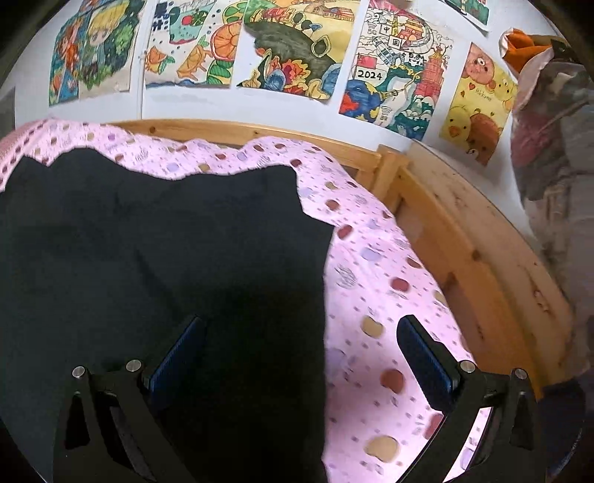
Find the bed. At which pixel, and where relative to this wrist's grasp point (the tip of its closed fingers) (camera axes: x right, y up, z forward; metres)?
(371, 260), offset (0.066, 0.027, 0.074)

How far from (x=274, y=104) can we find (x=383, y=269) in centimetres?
48.4

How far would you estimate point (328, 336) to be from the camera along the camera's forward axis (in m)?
0.15

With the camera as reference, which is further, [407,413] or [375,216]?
[375,216]

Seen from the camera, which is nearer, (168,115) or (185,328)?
(185,328)

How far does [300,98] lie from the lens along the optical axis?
0.47 meters

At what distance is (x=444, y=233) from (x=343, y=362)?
0.31 metres

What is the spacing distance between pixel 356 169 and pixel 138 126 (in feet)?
1.90

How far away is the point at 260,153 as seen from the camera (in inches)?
13.38

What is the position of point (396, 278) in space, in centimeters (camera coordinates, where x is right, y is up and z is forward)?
(8.6, -2.4, 18.9)

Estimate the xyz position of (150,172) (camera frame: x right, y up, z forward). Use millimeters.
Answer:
(-216, 114, 268)

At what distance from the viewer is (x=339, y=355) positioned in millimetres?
138

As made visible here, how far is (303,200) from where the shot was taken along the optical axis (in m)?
0.25

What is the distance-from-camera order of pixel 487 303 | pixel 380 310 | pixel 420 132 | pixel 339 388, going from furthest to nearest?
pixel 420 132, pixel 487 303, pixel 380 310, pixel 339 388

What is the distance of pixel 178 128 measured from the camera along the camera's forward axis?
0.44 m

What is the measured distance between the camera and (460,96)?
416mm

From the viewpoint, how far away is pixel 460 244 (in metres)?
0.29

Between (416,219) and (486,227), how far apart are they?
167mm
